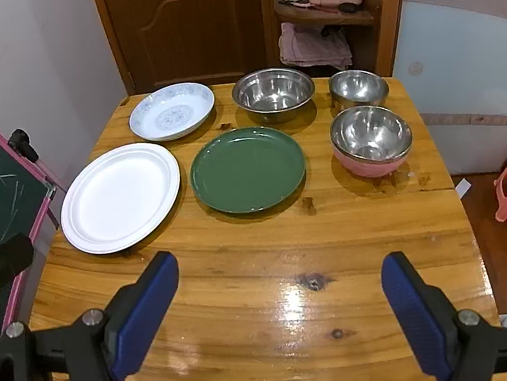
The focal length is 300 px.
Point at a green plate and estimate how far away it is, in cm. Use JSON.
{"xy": [247, 169], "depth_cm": 47.1}
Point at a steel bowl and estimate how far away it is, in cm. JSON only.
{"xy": [272, 96], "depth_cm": 58.5}
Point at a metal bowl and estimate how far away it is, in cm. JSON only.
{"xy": [351, 87], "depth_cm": 54.9}
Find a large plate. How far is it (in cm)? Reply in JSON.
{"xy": [123, 194], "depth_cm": 46.1}
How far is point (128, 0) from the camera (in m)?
1.224
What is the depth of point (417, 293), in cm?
8.7
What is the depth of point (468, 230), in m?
0.370
